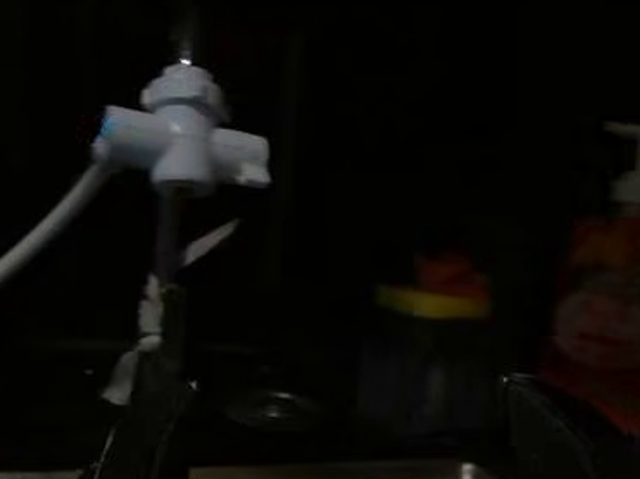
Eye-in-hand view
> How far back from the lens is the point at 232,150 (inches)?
13.6 inches
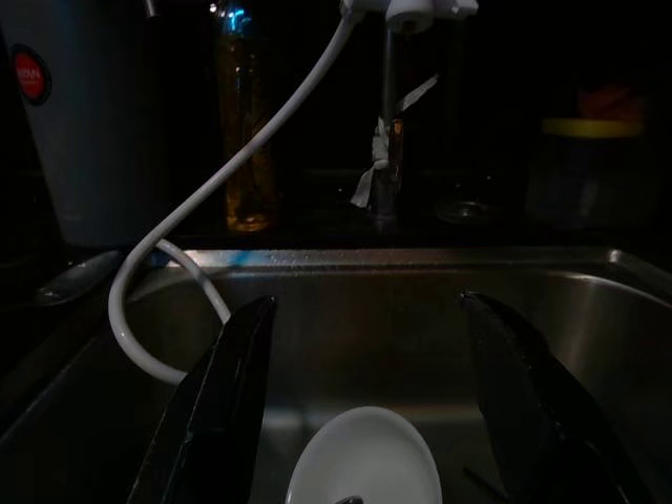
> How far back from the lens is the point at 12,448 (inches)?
9.3 inches
